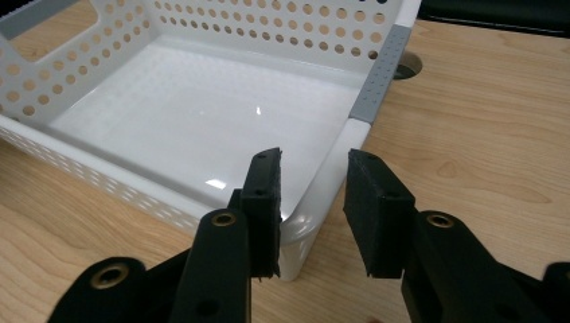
Given 16 centimeters, is the surface at (x=184, y=104) nearer the camera than that?
[A] No
[B] Yes
Answer: [A]
How far is the surface at (x=459, y=50) from the surface at (x=543, y=76)?
[A] 67.6 centimeters
[B] 6.9 centimeters
[C] 14.8 centimeters
[D] 31.6 centimeters
Answer: [B]
Please report the distance between the lens and the surface at (x=459, y=50).
[A] 13.8 centimeters
[B] 53.9 centimeters
[C] 106.5 centimeters
[D] 27.3 centimeters
Answer: [D]
The surface at (x=495, y=54) and the surface at (x=537, y=191): which one is nearer to the camera?
[A] the surface at (x=537, y=191)
[B] the surface at (x=495, y=54)
Answer: [A]
